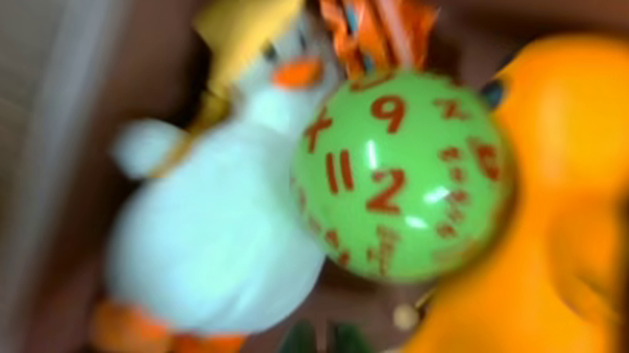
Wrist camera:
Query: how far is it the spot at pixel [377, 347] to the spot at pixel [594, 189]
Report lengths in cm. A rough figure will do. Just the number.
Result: 12
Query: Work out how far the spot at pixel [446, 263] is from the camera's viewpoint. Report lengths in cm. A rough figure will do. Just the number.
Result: 14
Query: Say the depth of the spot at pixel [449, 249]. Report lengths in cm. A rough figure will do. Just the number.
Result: 13
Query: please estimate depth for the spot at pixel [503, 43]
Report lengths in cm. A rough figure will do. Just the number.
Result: 20
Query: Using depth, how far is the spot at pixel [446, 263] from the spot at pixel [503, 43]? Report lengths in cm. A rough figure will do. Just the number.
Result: 11
